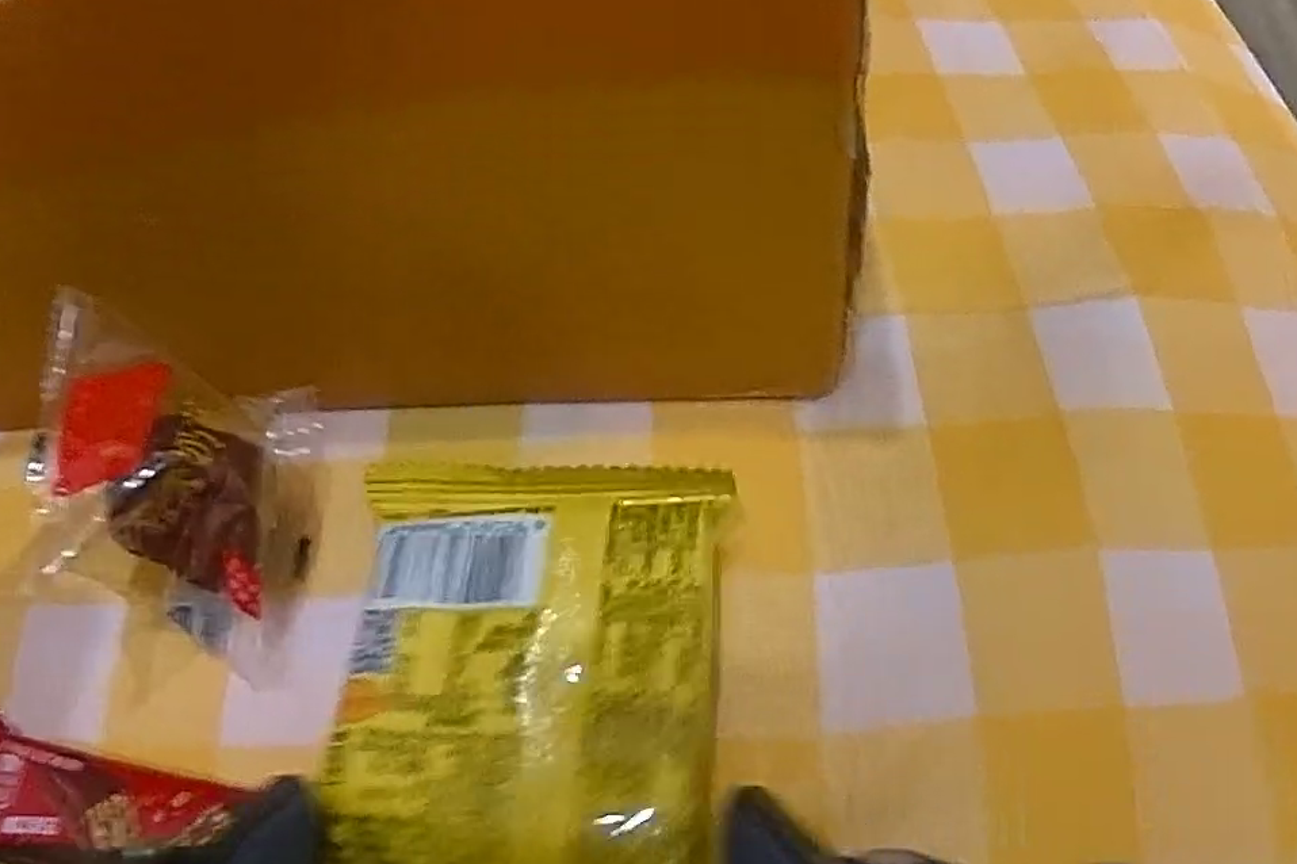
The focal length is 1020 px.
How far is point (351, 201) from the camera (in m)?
0.17
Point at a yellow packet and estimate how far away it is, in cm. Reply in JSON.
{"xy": [539, 685], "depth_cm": 16.0}
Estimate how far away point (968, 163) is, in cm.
22.6
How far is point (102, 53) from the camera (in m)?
0.14
